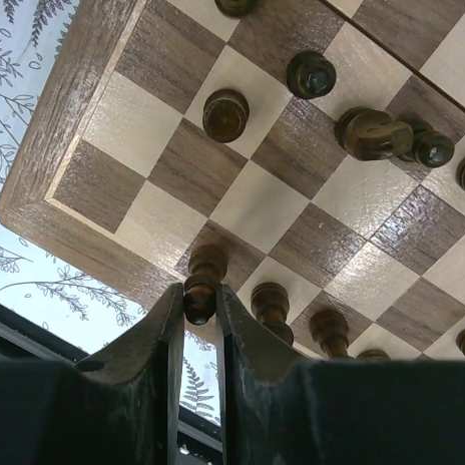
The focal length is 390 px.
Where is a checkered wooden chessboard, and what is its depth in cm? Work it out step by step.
Position in the image: (380, 241)
Endpoints: (60, 179), (454, 179)
Size in the image = 454 - 60 = 394 px
Actual size ≈ 15.9 cm
Depth = focal length × actual size / size in the image = 390 × 15.9 / 394 = 15.7 cm
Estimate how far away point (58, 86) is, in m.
0.150
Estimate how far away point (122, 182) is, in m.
0.164
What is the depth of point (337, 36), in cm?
13.5
